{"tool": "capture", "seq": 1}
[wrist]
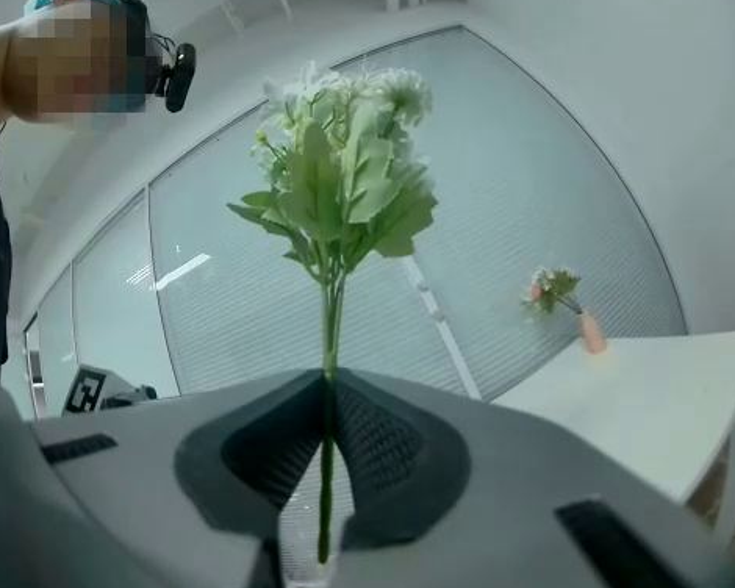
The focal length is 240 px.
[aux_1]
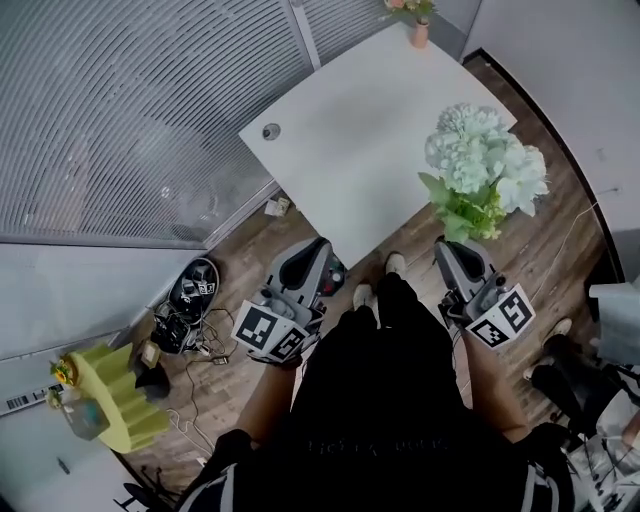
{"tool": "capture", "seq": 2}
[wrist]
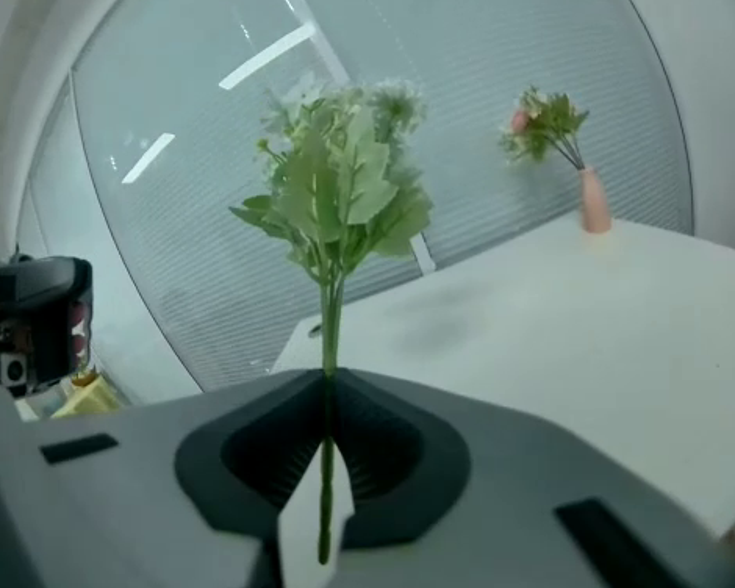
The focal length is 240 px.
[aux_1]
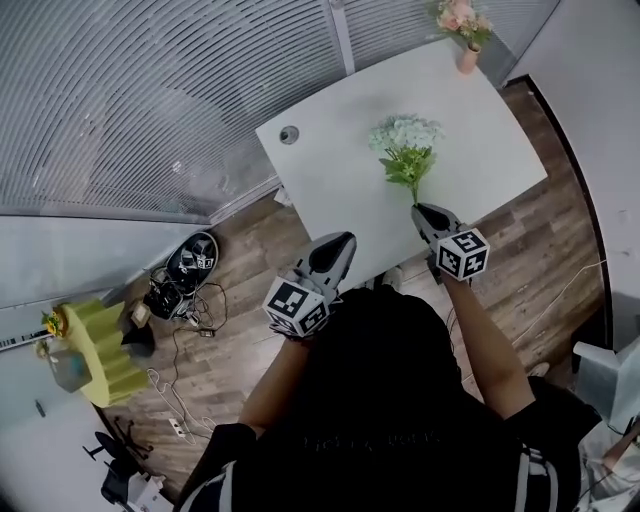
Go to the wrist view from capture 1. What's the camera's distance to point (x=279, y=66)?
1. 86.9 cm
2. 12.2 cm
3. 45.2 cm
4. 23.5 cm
1
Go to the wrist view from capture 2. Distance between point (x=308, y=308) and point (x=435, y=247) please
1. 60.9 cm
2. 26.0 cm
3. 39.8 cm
3
